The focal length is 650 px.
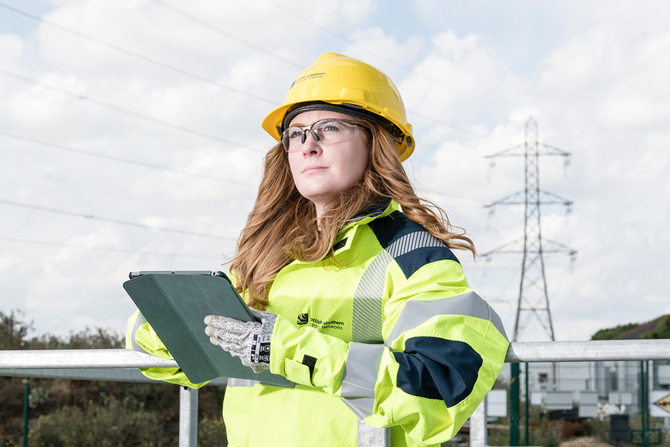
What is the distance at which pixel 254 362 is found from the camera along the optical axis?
5.17 ft

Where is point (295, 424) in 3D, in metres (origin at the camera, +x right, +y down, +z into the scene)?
(-0.11, 0.55, 1.77)

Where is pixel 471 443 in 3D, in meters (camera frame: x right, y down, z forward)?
(0.47, 0.76, 2.24)

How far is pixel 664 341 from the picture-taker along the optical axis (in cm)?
166

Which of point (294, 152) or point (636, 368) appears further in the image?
point (636, 368)

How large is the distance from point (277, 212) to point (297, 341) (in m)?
0.92

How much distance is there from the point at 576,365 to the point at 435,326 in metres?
14.9

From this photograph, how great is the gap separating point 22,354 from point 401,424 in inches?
55.3

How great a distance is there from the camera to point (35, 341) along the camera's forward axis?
37.9ft

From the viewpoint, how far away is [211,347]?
1.79 m

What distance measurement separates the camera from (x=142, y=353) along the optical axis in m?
2.03

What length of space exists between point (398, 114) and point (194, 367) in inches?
42.2

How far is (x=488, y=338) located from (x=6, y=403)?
1042 cm

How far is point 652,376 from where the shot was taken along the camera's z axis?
15.6 meters

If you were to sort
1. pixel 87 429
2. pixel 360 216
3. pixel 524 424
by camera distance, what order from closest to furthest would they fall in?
pixel 360 216 → pixel 87 429 → pixel 524 424

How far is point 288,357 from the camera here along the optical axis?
155 centimetres

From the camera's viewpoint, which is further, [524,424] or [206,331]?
[524,424]

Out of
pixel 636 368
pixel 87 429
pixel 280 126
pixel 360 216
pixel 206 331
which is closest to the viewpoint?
pixel 206 331

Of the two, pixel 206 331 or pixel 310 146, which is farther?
pixel 310 146

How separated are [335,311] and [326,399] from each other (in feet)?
0.79

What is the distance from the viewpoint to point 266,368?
5.60ft

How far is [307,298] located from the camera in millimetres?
1878

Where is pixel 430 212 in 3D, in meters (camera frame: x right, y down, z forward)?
(0.29, -0.03, 1.97)
